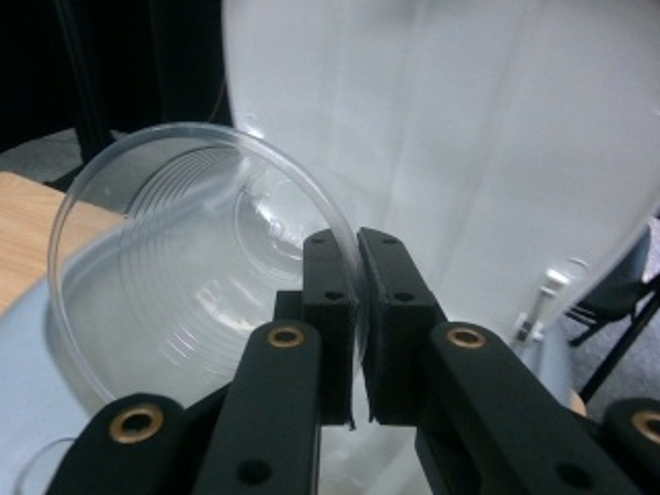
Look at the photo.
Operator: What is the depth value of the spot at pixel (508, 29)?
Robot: Estimated at 5.1 in.
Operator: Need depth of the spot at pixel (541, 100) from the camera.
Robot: About 5.3 in.
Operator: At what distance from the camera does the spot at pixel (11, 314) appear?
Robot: Approximately 6.1 in.
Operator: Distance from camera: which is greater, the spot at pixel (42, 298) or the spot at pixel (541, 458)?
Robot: The spot at pixel (42, 298) lies farther out.
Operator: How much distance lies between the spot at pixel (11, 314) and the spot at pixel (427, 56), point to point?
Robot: About 6.7 in, straight-line.
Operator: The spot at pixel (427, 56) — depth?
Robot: It's about 5.9 in away.
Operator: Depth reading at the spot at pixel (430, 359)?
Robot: Estimated at 2.9 in.
